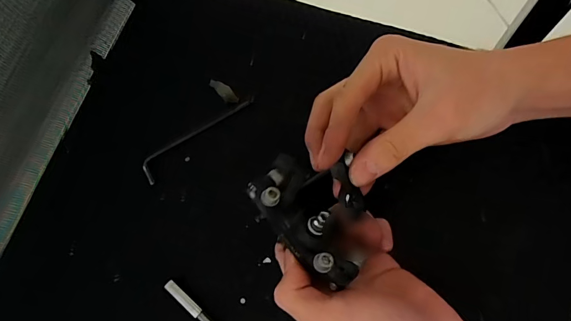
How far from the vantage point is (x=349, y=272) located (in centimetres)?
22.8

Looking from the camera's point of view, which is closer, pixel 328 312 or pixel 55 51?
pixel 328 312

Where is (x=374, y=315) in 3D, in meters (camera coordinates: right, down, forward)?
(0.046, 0.081, 0.197)

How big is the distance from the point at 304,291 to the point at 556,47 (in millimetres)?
209

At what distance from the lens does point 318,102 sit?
0.831 ft

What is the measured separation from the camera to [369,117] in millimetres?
256

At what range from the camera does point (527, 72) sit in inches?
8.51

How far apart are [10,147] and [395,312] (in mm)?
367

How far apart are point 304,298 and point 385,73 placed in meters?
0.14

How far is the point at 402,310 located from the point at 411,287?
0.149 ft

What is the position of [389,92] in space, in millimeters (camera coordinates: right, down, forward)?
(68, -44, 248)

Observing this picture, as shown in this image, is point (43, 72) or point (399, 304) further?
point (43, 72)

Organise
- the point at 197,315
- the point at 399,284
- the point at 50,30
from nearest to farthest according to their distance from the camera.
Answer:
the point at 399,284, the point at 197,315, the point at 50,30

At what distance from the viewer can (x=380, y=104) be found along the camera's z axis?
25.3cm

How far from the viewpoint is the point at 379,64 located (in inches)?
8.82

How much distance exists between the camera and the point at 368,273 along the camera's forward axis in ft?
0.84

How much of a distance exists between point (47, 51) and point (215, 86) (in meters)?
0.16

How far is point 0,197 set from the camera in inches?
13.91

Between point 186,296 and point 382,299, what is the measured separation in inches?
6.23

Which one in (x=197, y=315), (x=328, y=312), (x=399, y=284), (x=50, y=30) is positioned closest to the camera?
(x=328, y=312)

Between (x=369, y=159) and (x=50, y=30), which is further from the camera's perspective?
(x=50, y=30)

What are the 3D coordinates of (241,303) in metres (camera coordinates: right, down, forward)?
(-0.034, 0.111, 0.295)

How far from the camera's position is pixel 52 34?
1.135ft
